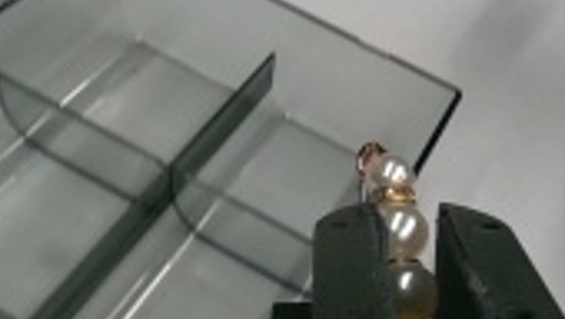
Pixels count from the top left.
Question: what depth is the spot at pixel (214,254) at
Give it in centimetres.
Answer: 21.7 centimetres

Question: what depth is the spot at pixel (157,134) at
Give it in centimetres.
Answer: 24.3 centimetres

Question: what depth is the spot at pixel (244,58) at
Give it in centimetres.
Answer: 24.9 centimetres

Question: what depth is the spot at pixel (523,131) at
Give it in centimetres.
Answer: 27.5 centimetres

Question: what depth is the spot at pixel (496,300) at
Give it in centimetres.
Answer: 7.5 centimetres

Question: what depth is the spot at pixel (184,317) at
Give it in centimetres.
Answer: 20.2 centimetres

